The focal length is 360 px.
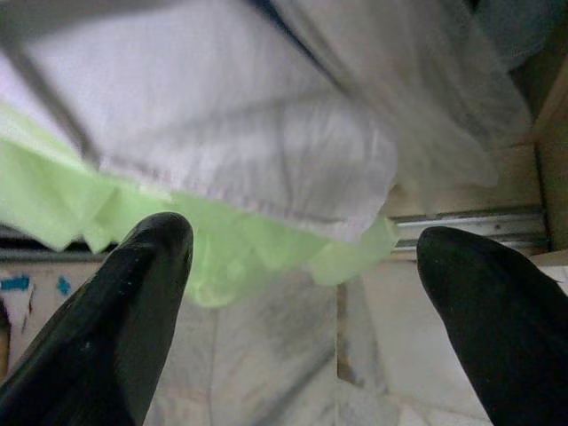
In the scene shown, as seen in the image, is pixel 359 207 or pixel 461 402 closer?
pixel 359 207

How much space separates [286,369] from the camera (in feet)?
2.447

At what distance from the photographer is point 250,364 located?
77.6cm

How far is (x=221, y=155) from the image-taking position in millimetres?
167

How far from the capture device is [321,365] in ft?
2.361

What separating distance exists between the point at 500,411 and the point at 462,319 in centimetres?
1.8

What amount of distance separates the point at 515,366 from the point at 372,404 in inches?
27.63

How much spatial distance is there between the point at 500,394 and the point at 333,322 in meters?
0.677

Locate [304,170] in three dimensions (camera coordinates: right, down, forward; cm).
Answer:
(1.1, -2.4, 20.0)

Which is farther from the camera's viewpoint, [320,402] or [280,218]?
[320,402]

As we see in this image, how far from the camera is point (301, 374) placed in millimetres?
734

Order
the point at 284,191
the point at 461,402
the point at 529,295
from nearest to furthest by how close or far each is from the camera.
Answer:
the point at 529,295 < the point at 284,191 < the point at 461,402

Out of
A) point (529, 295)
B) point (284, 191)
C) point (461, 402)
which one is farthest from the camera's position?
point (461, 402)

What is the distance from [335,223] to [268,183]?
0.225 feet

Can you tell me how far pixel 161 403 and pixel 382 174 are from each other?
0.850 meters

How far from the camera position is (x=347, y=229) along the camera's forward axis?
0.248 meters

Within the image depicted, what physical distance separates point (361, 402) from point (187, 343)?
0.405 metres

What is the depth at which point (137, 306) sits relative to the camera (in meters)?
0.063

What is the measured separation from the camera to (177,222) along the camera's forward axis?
0.094 metres

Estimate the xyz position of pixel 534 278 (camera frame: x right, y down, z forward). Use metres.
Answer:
(0.047, 0.012, 0.067)

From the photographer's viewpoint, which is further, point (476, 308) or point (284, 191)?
point (284, 191)

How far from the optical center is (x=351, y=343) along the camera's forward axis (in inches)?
27.64

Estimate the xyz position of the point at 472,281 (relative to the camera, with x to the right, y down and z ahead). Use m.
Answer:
(0.040, 0.015, 0.077)
